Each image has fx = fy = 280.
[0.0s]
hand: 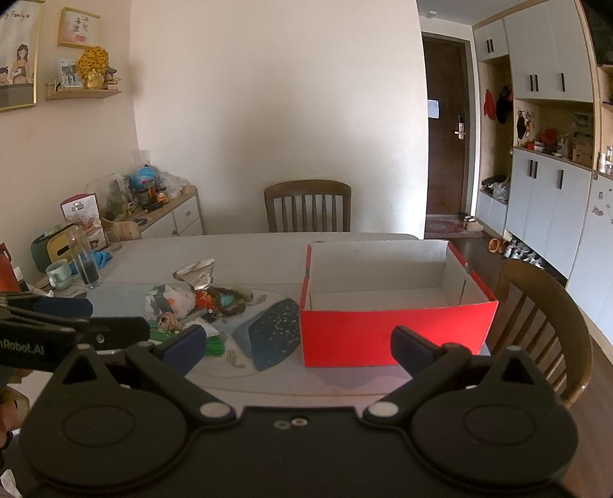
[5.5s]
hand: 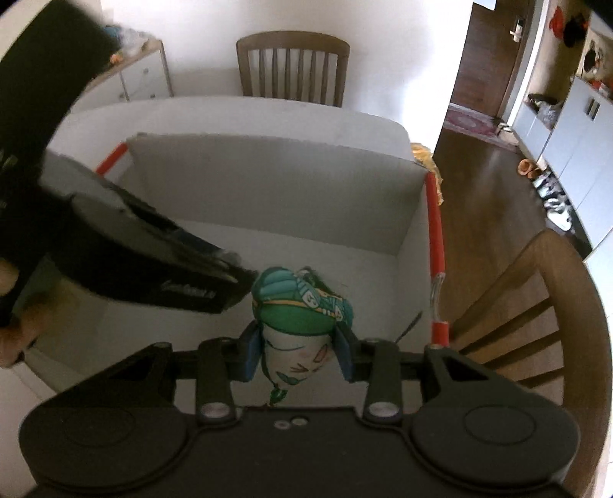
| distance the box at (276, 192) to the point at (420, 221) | 0.12 metres |
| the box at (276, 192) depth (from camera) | 0.25 metres |
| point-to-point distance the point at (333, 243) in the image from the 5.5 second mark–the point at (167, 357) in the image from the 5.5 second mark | 0.23 metres |
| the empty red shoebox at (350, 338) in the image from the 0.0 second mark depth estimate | 0.36 metres |
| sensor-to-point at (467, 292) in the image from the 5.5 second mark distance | 1.09 metres |
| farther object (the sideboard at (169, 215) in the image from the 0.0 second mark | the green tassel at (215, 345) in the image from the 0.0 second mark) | the sideboard |
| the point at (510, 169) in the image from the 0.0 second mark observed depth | 2.33 metres |
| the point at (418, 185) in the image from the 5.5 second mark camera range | 0.20 metres |
